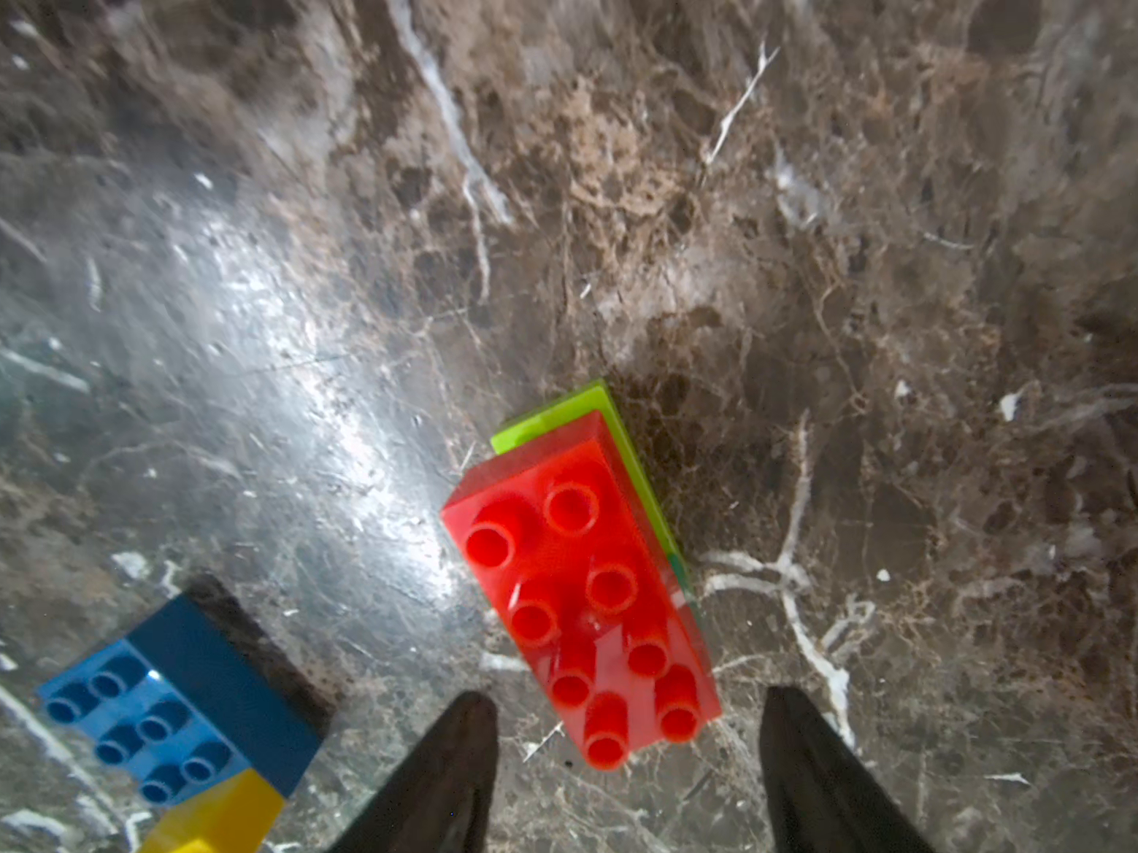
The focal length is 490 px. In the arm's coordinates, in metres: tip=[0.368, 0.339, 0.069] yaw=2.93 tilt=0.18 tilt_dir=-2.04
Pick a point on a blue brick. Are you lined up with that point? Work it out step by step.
Blue brick: at (181, 716)
Where the gripper would land: (631, 697)
Offset right in the image ≈ -0.123 m
Offset up in the image ≈ -0.034 m
Image right, in the arm's axes = (cos(yaw), sin(yaw)) = (cos(2.93), sin(2.93)) = (-0.978, 0.210)
Image up, in the arm's axes = (-sin(yaw), cos(yaw)) = (-0.210, -0.978)
Move = offset right · image right + offset up · image up = -0.123 · (-0.978, 0.210) + (-0.034) · (-0.210, -0.978) = (0.127, 0.007) m
Target = tip + move = (0.368, 0.339) + (0.127, 0.007) = (0.495, 0.346) m
Length of the move = √(0.127² + 0.007²) = 0.127 m
Lined up (within 0.02 m)? 0.127 ≥ 0.02, so no
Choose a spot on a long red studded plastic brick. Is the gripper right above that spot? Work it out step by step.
Long red studded plastic brick: at (541, 515)
Where the gripper would land: (631, 697)
Offset right in the image ≈ -0.016 m
Offset up in the image ≈ 0.037 m
Image right, in the arm's axes = (cos(yaw), sin(yaw)) = (cos(2.93), sin(2.93)) = (-0.978, 0.210)
Image up, in the arm's axes = (-sin(yaw), cos(yaw)) = (-0.210, -0.978)
Move = offset right · image right + offset up · image up = -0.016 · (-0.978, 0.210) + 0.037 · (-0.210, -0.978) = (0.008, -0.040) m
Target = tip + move = (0.368, 0.339) + (0.008, -0.040) = (0.376, 0.299) m
Length of the move = √(0.008² + (-0.040)²) = 0.041 m
Lined up (within 0.02 m)? 0.041 ≥ 0.02, so no
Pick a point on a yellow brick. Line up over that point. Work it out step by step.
Yellow brick: at (205, 837)
Where the gripper would land: (631, 697)
Offset right in the image ≈ -0.109 m
Offset up in the image ≈ -0.054 m
Image right, in the arm's axes = (cos(yaw), sin(yaw)) = (cos(2.93), sin(2.93)) = (-0.978, 0.210)
Image up, in the arm's axes = (-sin(yaw), cos(yaw)) = (-0.210, -0.978)
Move = offset right · image right + offset up · image up = -0.109 · (-0.978, 0.210) + (-0.054) · (-0.210, -0.978) = (0.118, 0.030) m
Target = tip + move = (0.368, 0.339) + (0.118, 0.030) = (0.486, 0.369) m
Length of the move = √(0.118² + 0.030²) = 0.122 m
Lined up to begin with (within 0.02 m)? 0.122 ≥ 0.02, so no
